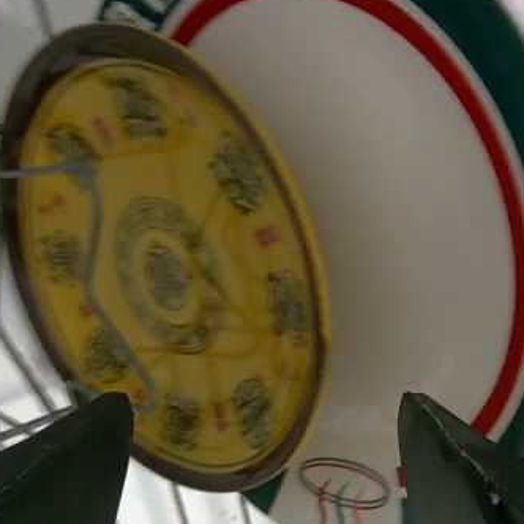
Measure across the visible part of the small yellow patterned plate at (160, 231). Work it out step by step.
True size: about 14.4 cm
Edges: (61, 35), (268, 477)
Size in pixels = sqrt((268 - 61)^2 + (477 - 35)^2) = 488 px
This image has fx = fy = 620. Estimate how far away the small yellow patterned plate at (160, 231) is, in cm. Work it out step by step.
Distance from the camera = focal length * true size / size in pixels = 620 * 14.4 / 488 = 18.3 cm
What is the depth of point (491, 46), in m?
0.115
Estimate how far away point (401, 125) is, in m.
0.146
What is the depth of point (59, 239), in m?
0.226
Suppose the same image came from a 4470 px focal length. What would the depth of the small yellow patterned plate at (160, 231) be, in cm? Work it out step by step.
Distance from the camera = focal length * true size / size in pixels = 4470 * 14.4 / 488 = 131.9 cm
